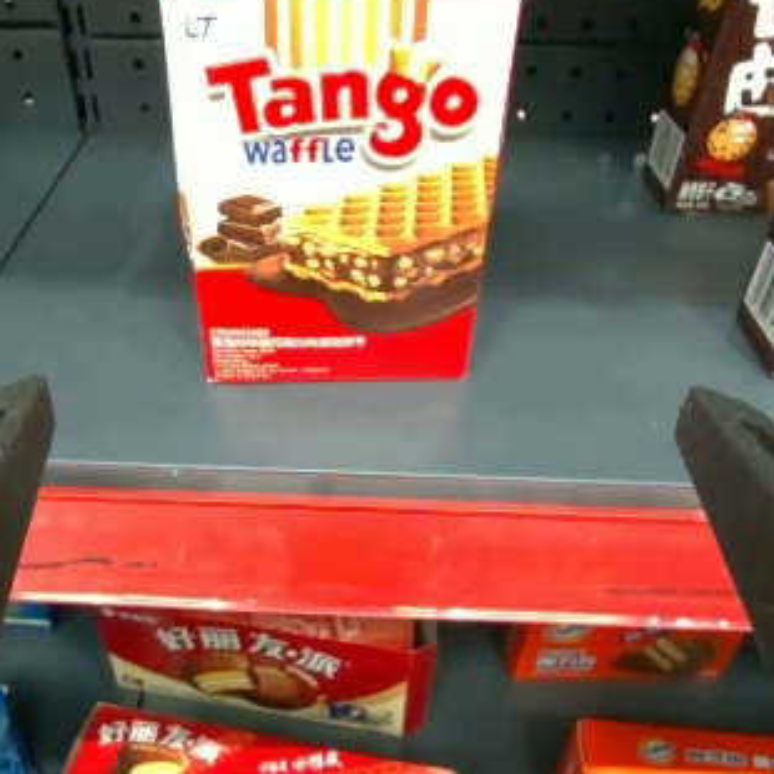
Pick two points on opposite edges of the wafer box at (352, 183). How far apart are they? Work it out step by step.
Physical size ≈ 9.4 cm
Edges: (178, 183), (495, 183)
Size in the image = 495 − 178 = 317 px
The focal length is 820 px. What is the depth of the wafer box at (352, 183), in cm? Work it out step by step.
Depth = focal length × physical size ÷ size in the image = 820 × 9.4 ÷ 317 = 24.3 cm
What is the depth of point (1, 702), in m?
0.506
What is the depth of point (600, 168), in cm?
41.6
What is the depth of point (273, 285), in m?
0.265
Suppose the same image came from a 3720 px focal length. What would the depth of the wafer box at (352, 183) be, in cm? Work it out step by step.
Depth = focal length × physical size ÷ size in the image = 3720 × 9.4 ÷ 317 = 110.3 cm
